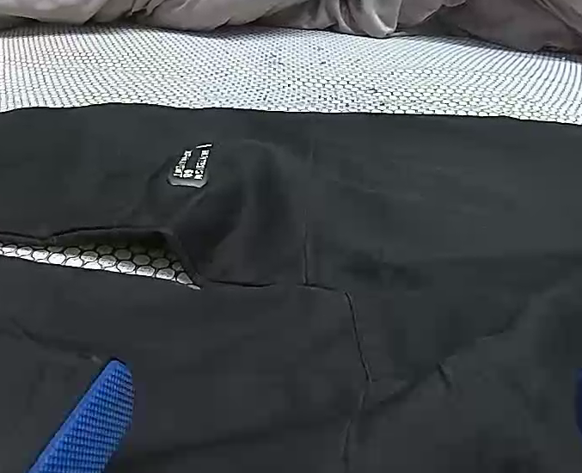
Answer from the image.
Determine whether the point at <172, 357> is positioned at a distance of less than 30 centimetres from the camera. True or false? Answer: true
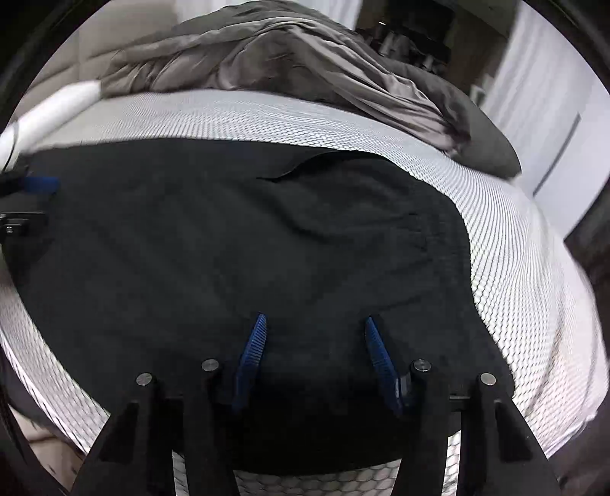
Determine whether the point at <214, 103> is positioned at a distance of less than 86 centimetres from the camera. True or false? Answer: true
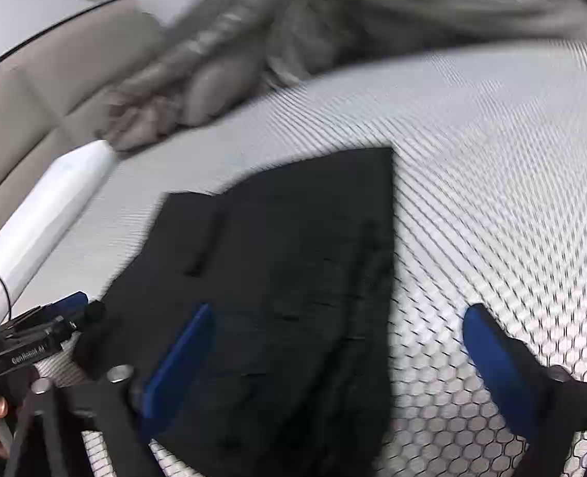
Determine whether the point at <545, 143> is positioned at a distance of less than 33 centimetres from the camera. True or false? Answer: true
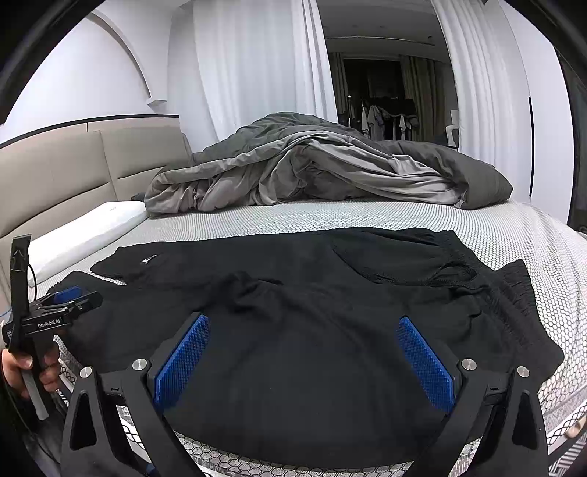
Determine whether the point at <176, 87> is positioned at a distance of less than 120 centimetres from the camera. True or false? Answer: false
